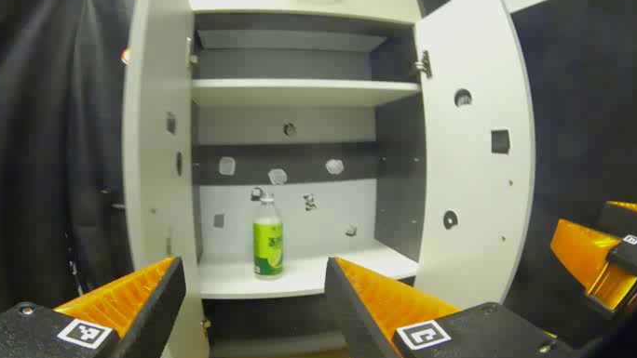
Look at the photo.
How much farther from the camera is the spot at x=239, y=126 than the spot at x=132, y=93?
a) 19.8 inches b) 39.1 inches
a
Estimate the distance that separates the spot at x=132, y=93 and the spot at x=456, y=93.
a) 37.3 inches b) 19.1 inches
b
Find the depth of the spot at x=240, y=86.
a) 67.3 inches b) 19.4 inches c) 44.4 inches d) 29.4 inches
b
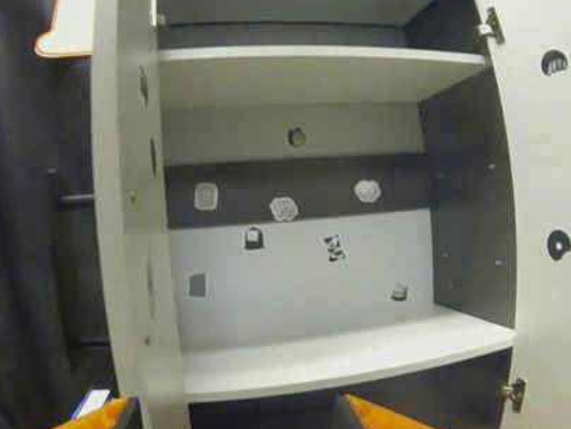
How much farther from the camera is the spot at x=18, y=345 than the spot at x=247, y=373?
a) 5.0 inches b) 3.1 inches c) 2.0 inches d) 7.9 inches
d
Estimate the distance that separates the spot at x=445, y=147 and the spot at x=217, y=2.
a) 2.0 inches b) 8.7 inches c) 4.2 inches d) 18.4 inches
d
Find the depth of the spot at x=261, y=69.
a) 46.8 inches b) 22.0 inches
b
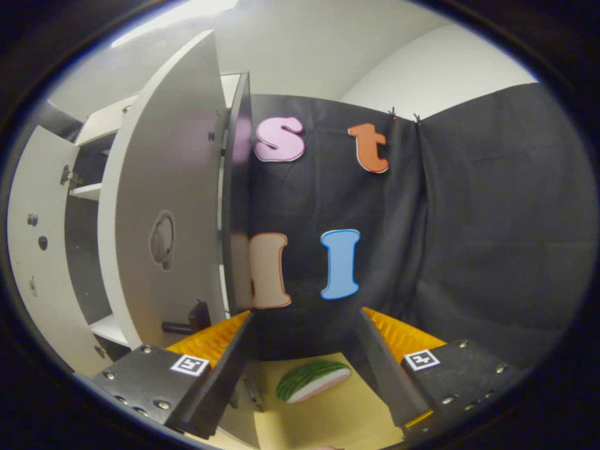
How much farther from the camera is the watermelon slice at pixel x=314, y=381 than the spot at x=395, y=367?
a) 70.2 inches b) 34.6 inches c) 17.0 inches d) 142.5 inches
c
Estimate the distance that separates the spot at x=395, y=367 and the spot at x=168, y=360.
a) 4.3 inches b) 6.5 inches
a
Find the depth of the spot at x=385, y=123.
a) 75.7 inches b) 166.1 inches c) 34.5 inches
c
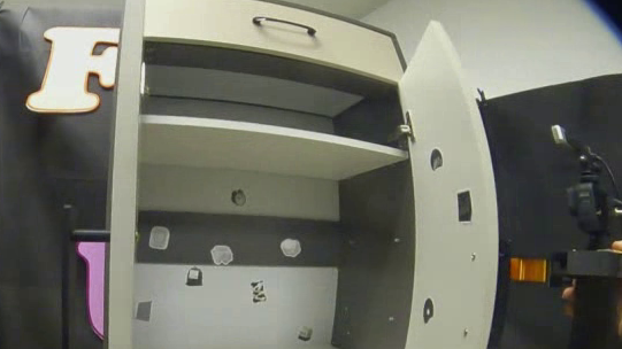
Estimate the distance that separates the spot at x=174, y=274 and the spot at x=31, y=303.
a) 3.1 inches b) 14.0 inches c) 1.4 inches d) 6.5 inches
b
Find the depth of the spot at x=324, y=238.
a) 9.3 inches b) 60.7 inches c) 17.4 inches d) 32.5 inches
d
